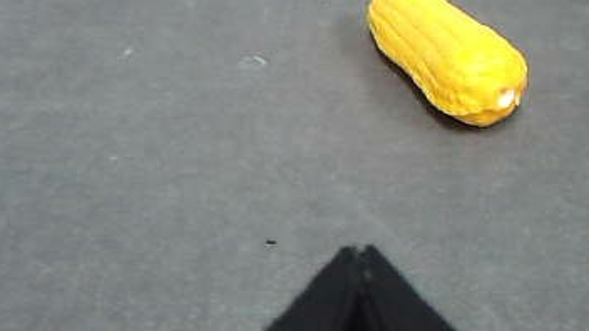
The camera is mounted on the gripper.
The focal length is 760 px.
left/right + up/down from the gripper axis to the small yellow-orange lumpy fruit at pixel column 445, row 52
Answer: Right: 42 millimetres, down: 28 millimetres
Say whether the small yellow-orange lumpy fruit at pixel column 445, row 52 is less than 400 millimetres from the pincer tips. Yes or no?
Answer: Yes
